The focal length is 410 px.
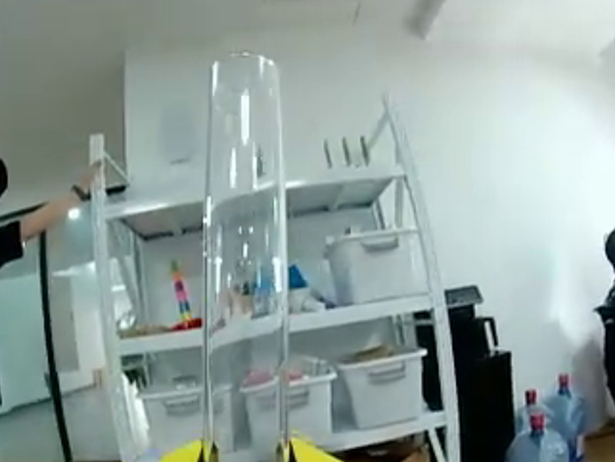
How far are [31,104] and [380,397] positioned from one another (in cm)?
274.9

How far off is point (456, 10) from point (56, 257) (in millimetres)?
3506

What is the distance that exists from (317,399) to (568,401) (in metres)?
1.338

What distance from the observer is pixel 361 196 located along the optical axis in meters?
1.726

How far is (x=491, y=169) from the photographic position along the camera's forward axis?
2029mm

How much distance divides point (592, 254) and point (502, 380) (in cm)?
114.7

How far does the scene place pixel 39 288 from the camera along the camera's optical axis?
289.9cm

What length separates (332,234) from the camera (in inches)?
73.81

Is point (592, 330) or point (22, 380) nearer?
point (592, 330)

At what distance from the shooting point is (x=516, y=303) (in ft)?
6.153

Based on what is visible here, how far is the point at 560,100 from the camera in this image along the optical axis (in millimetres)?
2179

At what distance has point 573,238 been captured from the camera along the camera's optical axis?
1.978 m

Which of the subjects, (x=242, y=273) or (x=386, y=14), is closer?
(x=242, y=273)

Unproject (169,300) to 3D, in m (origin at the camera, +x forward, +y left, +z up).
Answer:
(1.694, 0.606, -0.297)

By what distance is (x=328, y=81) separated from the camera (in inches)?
81.28

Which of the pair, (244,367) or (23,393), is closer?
(244,367)

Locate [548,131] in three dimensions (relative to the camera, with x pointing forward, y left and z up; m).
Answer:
(2.119, -1.481, 0.661)

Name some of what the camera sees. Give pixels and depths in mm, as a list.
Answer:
- test tube (248,234): 117 mm
